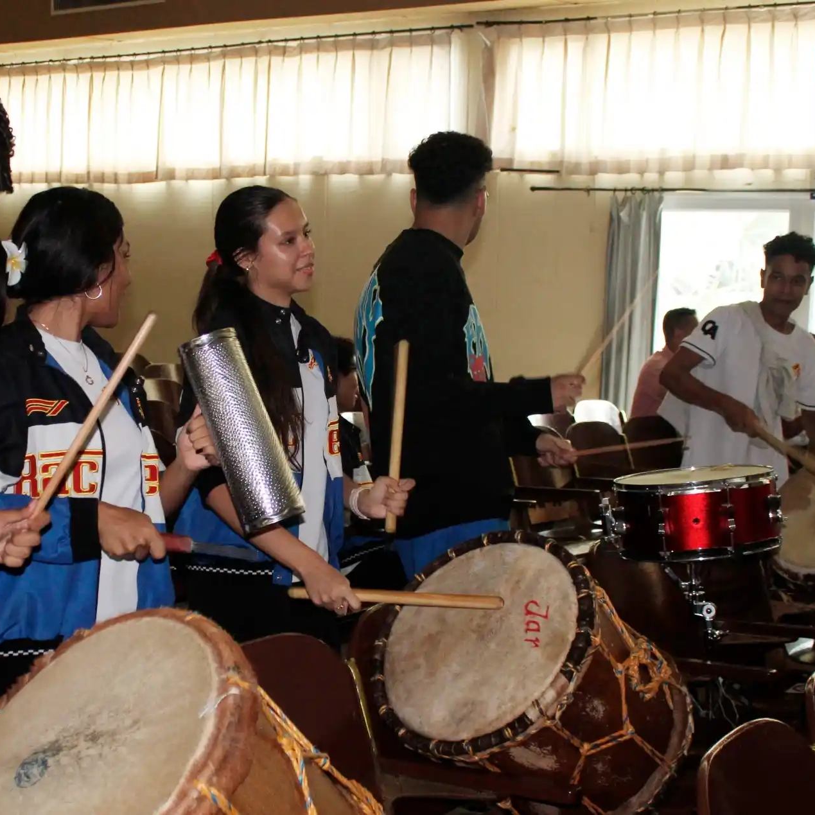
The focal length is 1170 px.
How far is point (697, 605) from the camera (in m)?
3.109
